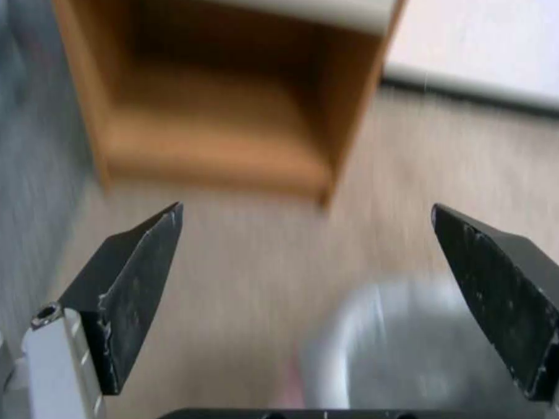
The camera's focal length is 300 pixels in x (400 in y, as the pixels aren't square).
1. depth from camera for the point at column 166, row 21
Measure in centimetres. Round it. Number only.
61
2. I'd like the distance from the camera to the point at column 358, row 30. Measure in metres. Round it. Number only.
0.45
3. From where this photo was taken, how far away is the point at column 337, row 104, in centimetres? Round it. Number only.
52
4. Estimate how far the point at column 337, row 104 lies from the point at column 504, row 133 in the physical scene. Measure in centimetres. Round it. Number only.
64
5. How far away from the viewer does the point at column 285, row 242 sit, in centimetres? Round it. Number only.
52
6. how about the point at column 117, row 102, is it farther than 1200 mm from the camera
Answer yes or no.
No.
